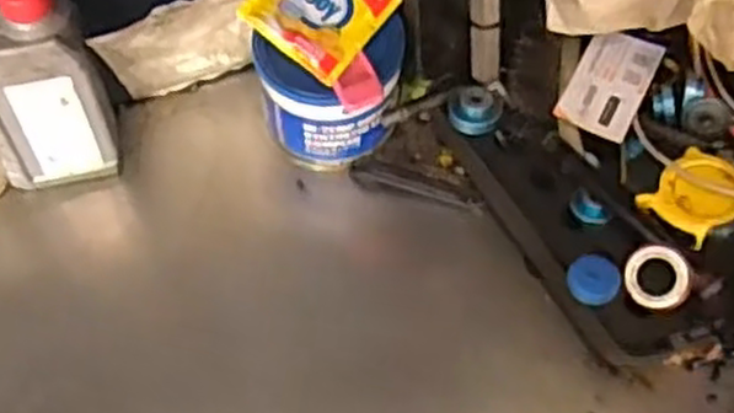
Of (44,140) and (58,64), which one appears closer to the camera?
(58,64)

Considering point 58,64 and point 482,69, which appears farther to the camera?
point 482,69

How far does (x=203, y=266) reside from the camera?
0.67 metres

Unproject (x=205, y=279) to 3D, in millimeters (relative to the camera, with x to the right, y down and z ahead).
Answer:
(-115, 52, 660)

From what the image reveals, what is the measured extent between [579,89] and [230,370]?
30.8 centimetres

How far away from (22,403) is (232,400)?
0.14 m

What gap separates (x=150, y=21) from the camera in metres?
0.58

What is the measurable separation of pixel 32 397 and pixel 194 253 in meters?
0.15

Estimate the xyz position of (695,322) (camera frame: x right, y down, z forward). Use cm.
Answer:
(19.4, 6.9, 55.9)

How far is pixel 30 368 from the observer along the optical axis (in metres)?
0.63

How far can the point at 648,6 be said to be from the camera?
2.062 ft

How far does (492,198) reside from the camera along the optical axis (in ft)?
2.18

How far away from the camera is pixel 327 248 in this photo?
0.66 m

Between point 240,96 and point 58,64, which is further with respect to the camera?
point 240,96

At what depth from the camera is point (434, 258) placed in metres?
0.65

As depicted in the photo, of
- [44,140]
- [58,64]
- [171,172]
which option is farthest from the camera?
[171,172]

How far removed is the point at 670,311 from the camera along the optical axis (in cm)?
56.1

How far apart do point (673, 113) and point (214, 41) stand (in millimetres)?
323

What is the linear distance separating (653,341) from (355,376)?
190 millimetres

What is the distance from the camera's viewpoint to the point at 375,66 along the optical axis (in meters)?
0.63

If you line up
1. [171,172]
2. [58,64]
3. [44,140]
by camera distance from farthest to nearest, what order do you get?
[171,172], [44,140], [58,64]

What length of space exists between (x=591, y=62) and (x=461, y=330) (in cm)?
21.0

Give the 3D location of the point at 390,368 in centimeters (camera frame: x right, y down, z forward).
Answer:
(1.5, 10.8, 62.1)
